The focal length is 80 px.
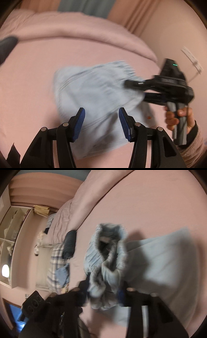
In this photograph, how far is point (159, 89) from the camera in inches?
6.36

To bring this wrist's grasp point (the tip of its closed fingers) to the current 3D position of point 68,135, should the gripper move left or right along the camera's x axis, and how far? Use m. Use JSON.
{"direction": "left", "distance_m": 0.034}

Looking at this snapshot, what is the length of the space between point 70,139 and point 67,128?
0.012m

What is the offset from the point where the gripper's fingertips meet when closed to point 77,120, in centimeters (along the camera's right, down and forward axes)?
(-3.0, 0.4, -4.4)

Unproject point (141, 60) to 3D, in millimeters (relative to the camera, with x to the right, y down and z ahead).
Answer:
(326, -239, 608)

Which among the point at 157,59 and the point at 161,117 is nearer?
the point at 161,117

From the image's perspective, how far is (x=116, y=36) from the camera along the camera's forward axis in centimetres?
50.5

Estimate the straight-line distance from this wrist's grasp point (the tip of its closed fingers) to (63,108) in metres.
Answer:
0.112

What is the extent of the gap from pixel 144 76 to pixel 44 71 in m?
0.536

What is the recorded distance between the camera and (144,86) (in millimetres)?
182

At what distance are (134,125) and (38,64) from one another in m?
0.336

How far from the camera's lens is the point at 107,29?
569mm

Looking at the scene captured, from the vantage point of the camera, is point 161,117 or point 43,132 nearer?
point 43,132

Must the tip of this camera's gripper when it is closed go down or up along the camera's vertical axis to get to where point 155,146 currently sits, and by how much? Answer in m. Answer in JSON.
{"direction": "down", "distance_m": 0.021}

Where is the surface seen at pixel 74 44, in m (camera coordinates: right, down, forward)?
(-0.160, -0.239, 0.376)

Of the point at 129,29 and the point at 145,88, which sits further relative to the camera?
the point at 129,29

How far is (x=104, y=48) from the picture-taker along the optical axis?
0.467 m

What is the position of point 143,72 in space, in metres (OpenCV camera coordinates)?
(0.273, -0.106, 0.490)

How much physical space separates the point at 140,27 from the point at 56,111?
166.0cm

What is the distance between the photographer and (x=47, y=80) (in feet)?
0.700

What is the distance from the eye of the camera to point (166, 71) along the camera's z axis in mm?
184

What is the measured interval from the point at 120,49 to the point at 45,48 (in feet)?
1.703

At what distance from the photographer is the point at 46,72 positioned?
0.222 metres

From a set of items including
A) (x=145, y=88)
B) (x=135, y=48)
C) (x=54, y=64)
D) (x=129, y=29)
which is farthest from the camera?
(x=129, y=29)

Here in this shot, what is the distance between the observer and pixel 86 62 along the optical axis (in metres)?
0.325

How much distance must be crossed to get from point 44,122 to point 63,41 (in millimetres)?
434

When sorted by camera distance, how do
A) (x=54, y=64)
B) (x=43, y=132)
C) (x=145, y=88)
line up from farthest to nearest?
1. (x=54, y=64)
2. (x=145, y=88)
3. (x=43, y=132)
